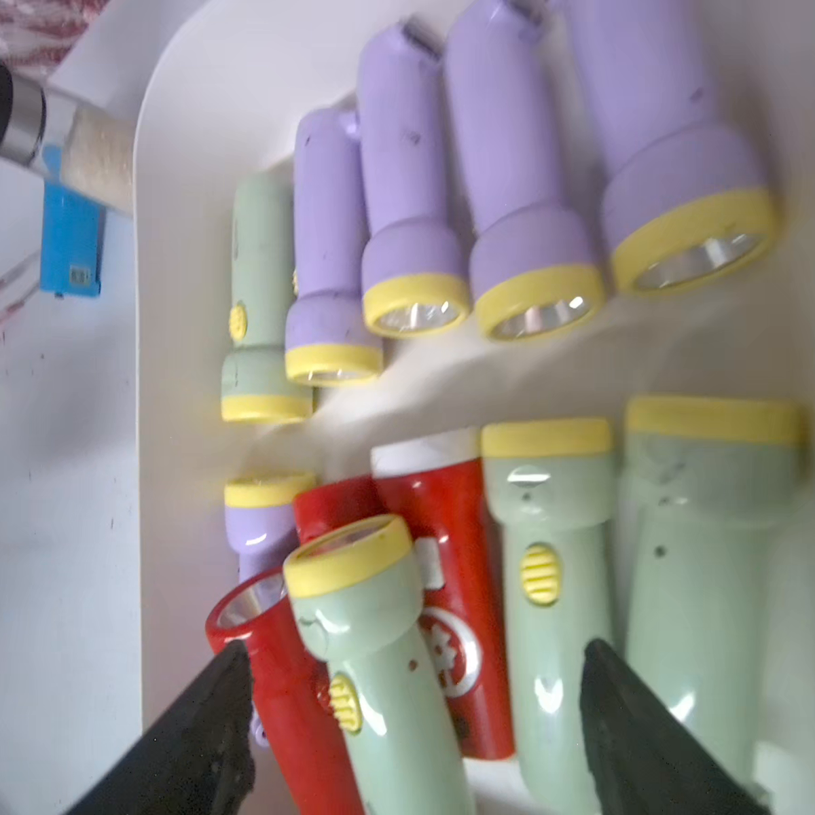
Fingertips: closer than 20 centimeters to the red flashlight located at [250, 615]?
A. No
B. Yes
B
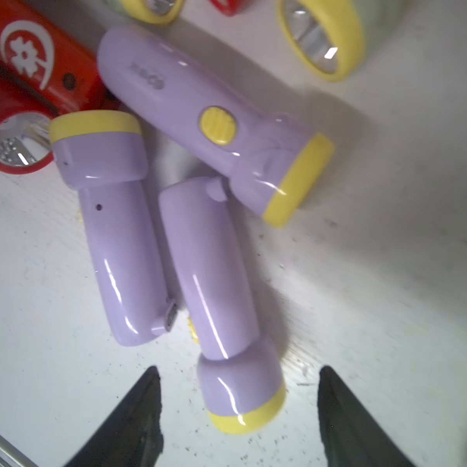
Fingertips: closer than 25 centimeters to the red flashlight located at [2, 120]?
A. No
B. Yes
B
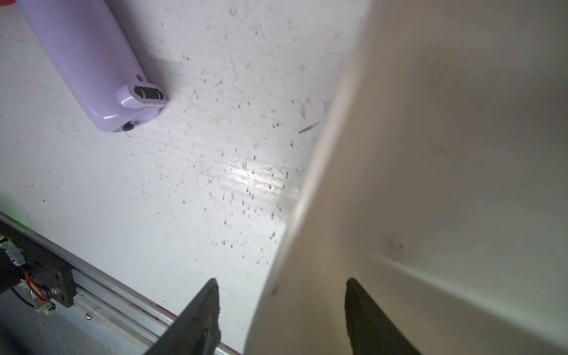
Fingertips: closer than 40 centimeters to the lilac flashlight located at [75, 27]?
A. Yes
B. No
A
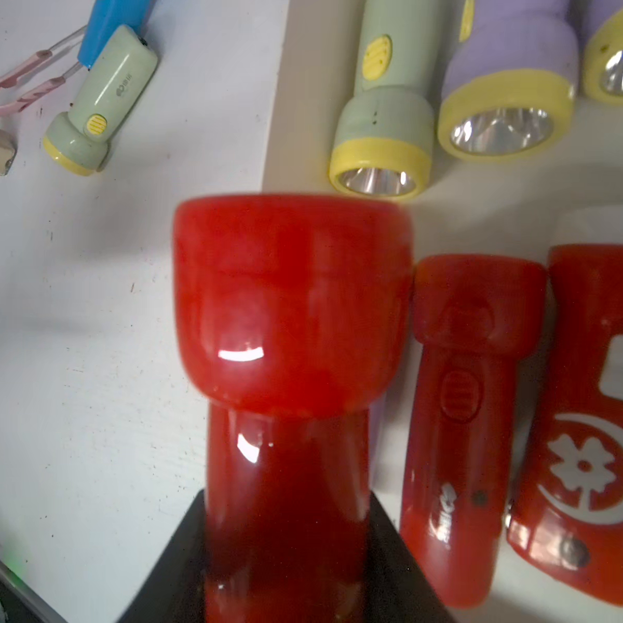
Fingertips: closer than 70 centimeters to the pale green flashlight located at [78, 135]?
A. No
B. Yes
B
